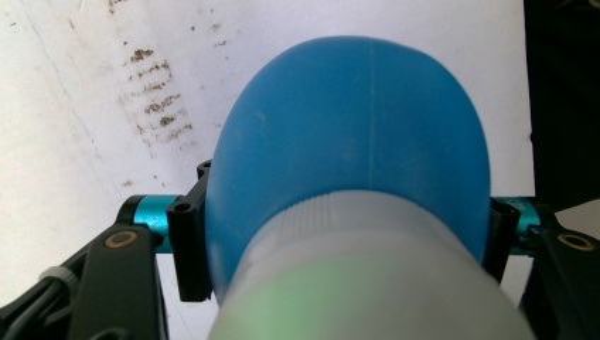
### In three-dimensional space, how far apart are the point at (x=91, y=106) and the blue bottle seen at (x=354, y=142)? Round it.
22 cm.

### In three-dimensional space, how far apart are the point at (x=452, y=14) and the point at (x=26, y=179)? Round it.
33 cm.

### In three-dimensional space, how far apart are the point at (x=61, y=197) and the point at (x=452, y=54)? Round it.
31 cm.

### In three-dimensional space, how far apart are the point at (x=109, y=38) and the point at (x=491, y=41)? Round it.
25 cm.

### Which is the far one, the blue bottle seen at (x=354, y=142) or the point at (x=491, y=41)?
The point at (x=491, y=41).

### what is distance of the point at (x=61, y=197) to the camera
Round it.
24 cm.

